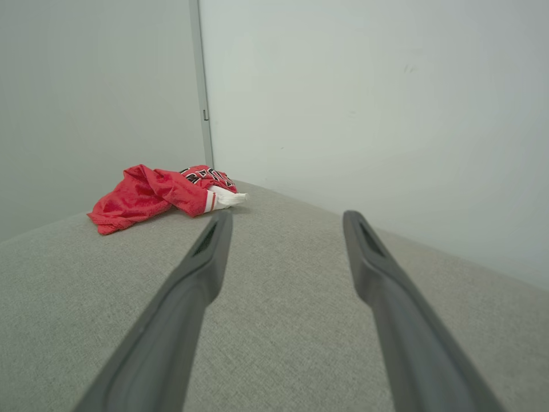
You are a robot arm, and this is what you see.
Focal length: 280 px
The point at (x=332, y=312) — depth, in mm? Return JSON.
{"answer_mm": 277}
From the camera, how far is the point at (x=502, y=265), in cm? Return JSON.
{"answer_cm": 49.1}
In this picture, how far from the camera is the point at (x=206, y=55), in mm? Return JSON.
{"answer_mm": 894}
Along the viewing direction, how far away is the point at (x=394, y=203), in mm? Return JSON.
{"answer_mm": 604}
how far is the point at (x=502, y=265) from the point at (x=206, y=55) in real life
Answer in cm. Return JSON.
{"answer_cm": 96.2}
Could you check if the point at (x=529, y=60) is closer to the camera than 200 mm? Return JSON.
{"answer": false}
